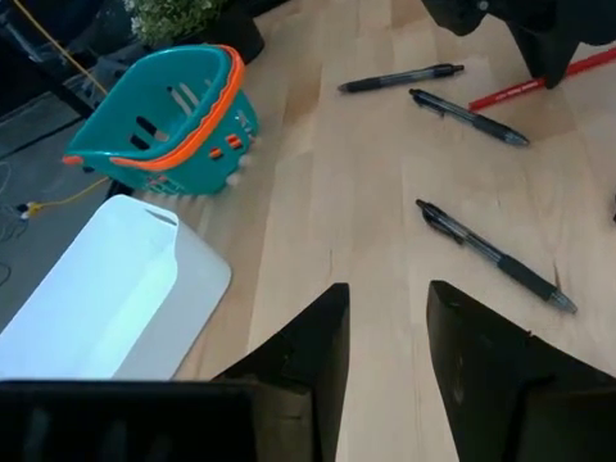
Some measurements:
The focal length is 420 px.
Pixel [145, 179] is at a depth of 500 mm.
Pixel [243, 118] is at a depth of 484 mm.
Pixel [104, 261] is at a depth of 439 mm.
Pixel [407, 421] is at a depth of 252 mm.
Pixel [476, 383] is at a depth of 70 mm.
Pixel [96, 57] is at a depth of 3717 mm.
